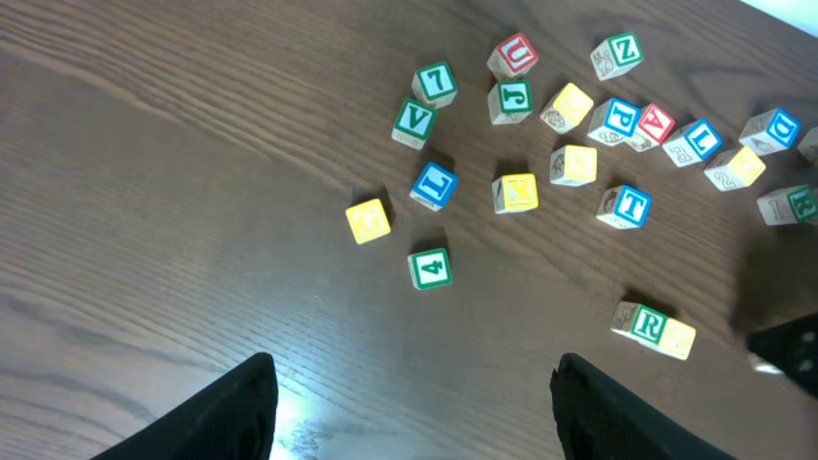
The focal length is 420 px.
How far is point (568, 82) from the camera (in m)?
0.41
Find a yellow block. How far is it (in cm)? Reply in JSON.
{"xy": [575, 104], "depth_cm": 37.5}
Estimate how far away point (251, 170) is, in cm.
36.7
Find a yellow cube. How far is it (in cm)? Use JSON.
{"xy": [364, 215], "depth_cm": 34.6}
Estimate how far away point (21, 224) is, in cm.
34.2
